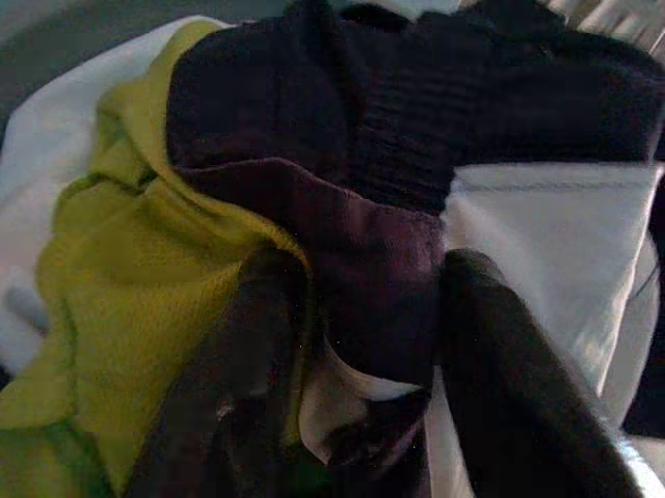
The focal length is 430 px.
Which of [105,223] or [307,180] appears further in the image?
[105,223]

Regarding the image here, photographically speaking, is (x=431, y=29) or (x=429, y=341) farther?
(x=431, y=29)

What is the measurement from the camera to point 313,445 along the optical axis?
8.7 cm

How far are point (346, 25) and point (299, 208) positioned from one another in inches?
2.47

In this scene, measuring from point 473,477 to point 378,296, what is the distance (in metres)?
0.035

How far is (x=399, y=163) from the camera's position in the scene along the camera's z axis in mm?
102

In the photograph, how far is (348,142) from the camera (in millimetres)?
106

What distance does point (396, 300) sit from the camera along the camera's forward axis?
0.254 feet

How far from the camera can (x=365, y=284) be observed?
78 millimetres

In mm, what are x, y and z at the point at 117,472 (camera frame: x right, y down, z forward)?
(-45, 47, 87)

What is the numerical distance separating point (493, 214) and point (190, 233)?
72 millimetres

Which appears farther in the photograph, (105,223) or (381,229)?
(105,223)

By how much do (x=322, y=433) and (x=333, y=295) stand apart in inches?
1.19

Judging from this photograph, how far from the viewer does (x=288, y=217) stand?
0.292 ft

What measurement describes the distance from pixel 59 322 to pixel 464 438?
95mm

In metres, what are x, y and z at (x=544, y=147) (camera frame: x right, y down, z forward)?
(0.048, -0.023, 0.097)

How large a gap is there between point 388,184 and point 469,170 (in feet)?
0.063

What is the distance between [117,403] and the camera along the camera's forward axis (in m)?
0.088

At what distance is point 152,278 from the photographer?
0.322 ft

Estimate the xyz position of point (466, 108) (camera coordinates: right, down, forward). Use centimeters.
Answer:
(3.1, -3.4, 10.1)

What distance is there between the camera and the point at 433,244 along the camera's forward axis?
0.279ft
